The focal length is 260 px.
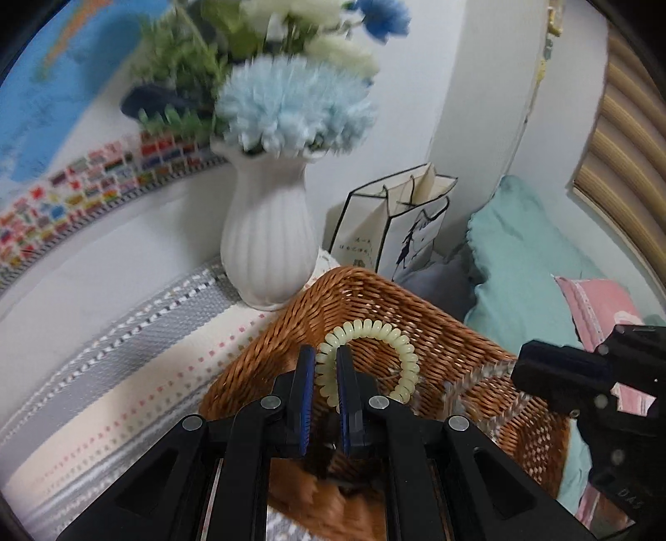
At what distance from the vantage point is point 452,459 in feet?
0.175

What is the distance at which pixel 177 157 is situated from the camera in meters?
0.178

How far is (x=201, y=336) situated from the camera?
226 mm

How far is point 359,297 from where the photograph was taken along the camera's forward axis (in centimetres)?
22.9

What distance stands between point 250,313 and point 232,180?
14.1cm

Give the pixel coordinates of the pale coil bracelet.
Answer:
[375,329]

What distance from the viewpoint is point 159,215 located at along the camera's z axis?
0.649ft

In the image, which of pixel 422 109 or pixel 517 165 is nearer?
pixel 422 109

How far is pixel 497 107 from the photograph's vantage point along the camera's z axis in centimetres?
39.5

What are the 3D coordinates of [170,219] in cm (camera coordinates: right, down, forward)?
(-15.3, -6.4, 20.9)

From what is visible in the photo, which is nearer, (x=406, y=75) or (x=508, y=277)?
(x=508, y=277)

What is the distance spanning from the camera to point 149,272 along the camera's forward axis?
0.221m

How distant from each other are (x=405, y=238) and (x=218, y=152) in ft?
1.275

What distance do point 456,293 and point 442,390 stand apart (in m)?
0.199

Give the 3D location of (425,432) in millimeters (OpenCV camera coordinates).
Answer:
(30, 45, 65)

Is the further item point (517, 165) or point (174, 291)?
point (517, 165)

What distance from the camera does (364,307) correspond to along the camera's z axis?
230mm

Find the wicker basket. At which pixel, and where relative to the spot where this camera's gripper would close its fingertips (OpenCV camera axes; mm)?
(437, 333), offset (95, 7, 75)
